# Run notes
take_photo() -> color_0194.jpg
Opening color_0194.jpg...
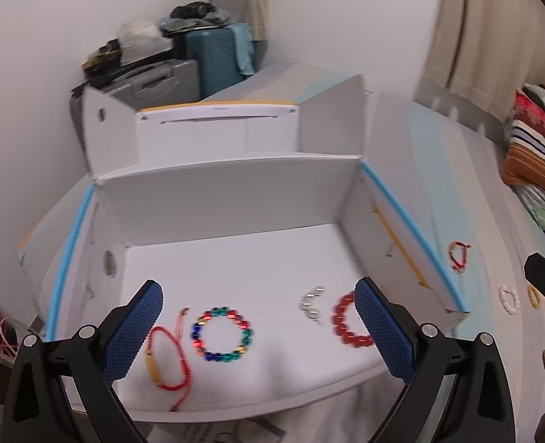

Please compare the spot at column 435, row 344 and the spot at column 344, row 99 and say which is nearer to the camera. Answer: spot at column 435, row 344
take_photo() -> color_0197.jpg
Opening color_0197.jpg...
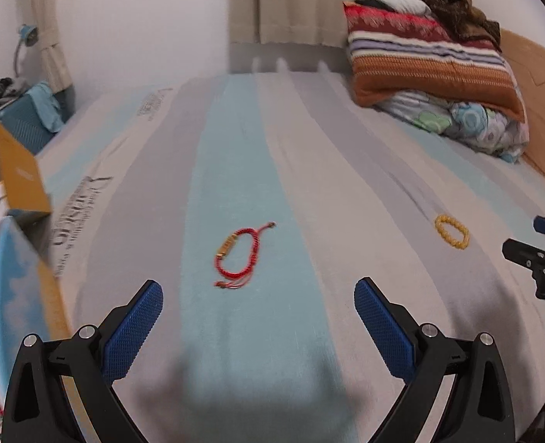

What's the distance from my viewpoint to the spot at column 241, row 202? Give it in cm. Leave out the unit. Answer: 33.1
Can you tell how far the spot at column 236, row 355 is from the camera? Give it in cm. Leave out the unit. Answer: 18.0
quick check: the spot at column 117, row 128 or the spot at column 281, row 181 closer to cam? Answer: spot at column 281, row 181
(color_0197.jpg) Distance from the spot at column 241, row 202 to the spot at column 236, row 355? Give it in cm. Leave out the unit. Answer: 20.7
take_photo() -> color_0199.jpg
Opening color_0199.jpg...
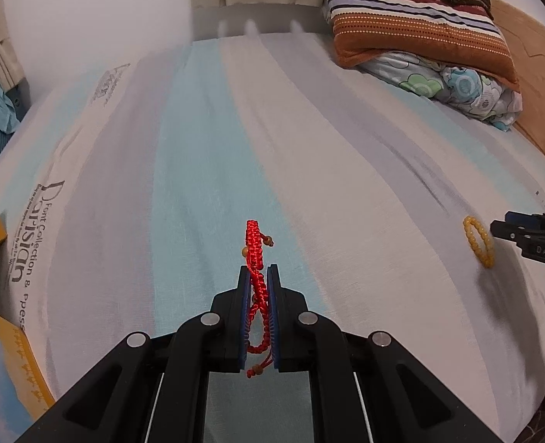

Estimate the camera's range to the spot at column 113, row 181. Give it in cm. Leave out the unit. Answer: 27.2
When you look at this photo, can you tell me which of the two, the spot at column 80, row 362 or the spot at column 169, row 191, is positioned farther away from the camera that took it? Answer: spot at column 169, row 191
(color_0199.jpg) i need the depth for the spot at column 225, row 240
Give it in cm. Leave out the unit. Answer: 22.0
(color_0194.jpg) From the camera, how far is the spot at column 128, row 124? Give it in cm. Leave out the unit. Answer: 34.1
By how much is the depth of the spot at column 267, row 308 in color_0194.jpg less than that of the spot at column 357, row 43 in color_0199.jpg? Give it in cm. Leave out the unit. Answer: 25.2
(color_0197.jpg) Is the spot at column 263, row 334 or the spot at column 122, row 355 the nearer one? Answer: spot at column 122, row 355
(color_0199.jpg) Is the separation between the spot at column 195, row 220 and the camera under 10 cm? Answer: No.
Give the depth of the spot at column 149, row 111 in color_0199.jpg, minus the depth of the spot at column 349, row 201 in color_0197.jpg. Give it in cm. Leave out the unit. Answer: 5.7
